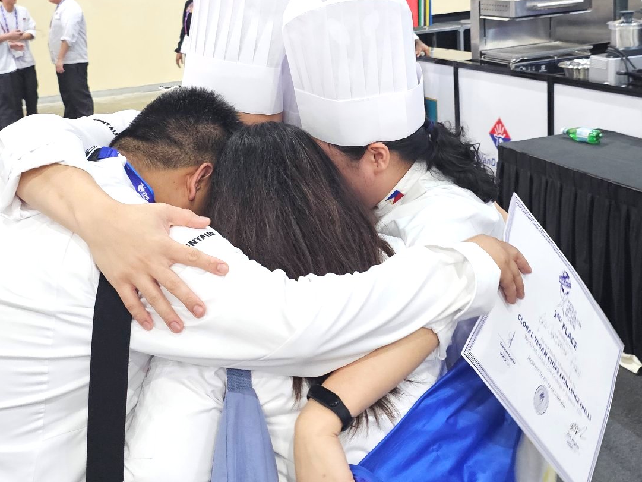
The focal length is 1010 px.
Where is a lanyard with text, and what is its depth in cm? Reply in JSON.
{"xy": [128, 170], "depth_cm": 159.6}
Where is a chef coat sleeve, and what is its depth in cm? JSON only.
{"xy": [316, 307], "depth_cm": 131.8}
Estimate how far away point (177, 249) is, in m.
1.318
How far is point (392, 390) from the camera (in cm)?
141.2
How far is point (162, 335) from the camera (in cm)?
131.6
